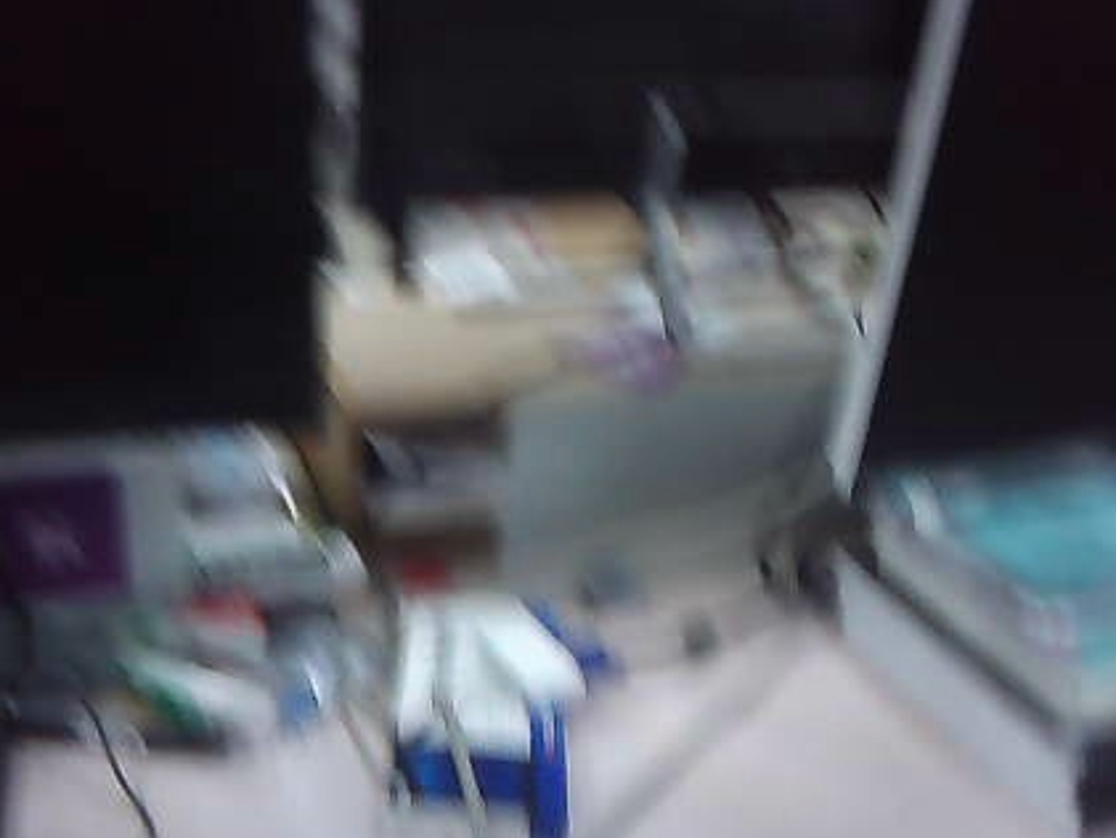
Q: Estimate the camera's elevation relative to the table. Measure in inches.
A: 18.7 inches
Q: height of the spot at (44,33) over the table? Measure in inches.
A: 15.9 inches
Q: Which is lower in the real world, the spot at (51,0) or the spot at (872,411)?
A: The spot at (872,411)
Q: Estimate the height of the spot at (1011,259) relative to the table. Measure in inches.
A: 11.9 inches
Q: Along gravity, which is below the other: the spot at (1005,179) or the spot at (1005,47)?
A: The spot at (1005,179)
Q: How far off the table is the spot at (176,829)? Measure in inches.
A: 0.0 inches
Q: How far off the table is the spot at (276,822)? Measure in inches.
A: 0.0 inches
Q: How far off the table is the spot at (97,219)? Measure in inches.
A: 13.5 inches
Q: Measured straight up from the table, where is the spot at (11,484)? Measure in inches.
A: 6.1 inches
